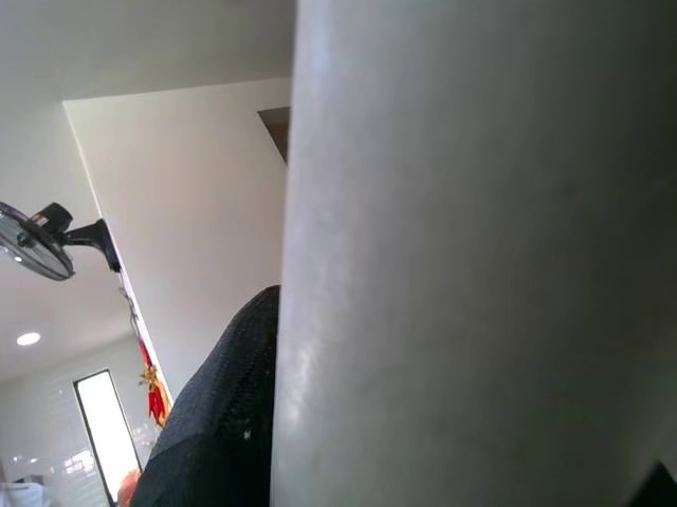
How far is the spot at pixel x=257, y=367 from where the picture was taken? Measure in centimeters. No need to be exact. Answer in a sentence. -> The estimated depth of the spot at pixel x=257, y=367 from the camera is 6 centimeters.
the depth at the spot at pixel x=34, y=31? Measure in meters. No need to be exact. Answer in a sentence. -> Along the camera's viewing axis, the spot at pixel x=34, y=31 is 0.80 meters out.
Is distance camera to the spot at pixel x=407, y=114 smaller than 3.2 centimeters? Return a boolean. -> false
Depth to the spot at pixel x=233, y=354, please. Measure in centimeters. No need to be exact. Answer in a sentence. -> The camera sees the spot at pixel x=233, y=354 at a depth of 6 centimeters.
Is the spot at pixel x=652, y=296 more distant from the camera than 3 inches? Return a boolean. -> false
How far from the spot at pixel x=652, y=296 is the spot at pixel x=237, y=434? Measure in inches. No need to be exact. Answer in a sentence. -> In the real scene, the spot at pixel x=237, y=434 and the spot at pixel x=652, y=296 are separated by 2 inches, point to point.
